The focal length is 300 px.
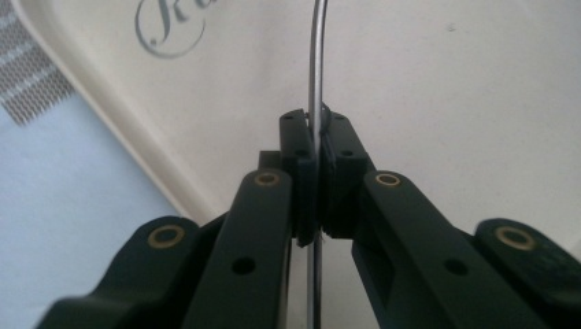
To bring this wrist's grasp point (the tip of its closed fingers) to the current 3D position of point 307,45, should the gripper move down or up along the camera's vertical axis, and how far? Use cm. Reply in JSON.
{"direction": "up", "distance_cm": 5.0}

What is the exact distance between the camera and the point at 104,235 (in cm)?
12.0

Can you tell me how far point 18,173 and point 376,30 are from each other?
0.165 metres

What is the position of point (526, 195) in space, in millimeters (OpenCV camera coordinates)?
(119, 15, 148)

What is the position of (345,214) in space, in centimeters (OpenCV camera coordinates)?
(1.7, 1.5, 8.9)

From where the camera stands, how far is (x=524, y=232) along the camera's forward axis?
2.53 inches

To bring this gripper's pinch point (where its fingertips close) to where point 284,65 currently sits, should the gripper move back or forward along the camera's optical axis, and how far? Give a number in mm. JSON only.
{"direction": "forward", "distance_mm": 26}

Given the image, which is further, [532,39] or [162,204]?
[532,39]

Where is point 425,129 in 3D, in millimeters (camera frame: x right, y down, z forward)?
(64, -17, 142)

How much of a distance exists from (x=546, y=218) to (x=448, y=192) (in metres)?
0.056

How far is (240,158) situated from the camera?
12.8cm

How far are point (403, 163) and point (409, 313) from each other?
3.61 inches

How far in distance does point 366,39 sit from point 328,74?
0.027 meters

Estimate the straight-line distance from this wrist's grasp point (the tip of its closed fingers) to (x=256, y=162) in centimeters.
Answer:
2.9

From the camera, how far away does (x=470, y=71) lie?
0.148 meters

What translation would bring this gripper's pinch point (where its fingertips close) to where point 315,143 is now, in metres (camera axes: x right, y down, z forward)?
(0.003, -0.002, -0.011)

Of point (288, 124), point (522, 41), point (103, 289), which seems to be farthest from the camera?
point (522, 41)

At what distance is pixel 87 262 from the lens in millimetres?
118

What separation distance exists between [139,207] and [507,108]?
0.181 meters

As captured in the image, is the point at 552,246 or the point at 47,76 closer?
the point at 552,246

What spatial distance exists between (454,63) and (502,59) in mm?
28

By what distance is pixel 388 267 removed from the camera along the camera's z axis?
70 mm

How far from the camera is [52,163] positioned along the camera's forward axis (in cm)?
11.9

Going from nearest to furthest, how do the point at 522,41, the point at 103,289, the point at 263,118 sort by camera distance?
the point at 103,289, the point at 263,118, the point at 522,41

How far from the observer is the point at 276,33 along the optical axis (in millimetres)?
134

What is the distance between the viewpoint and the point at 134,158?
112mm

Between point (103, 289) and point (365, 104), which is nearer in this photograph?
point (103, 289)
